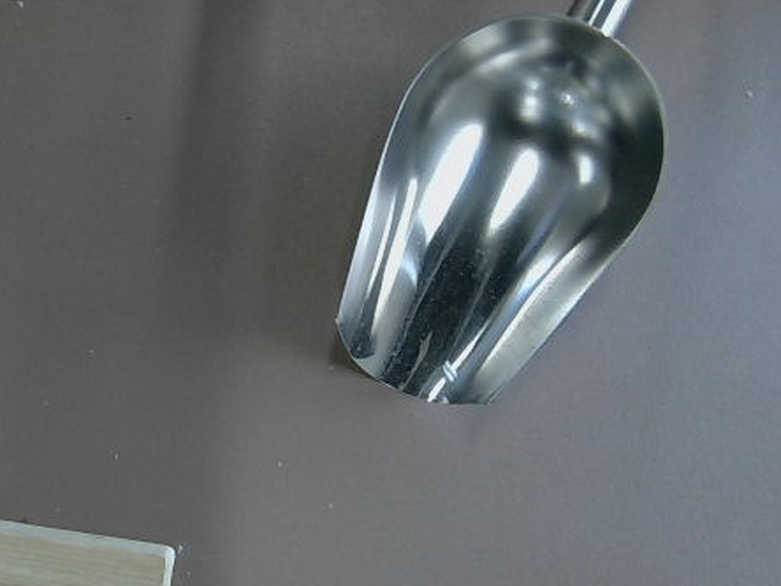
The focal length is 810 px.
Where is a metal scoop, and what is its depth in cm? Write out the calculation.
Location: (516, 180)
Endpoints: (398, 112), (652, 197)
Size in pixels = √((652 − 398)² + (197 − 112)²) = 268 px
True size ≈ 9.6 cm
Distance = focal length × true size / size in pixels = 810 × 9.6 / 268 = 29.0 cm
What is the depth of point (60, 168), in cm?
33.6
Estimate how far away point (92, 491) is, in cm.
33.5
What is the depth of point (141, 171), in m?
0.335
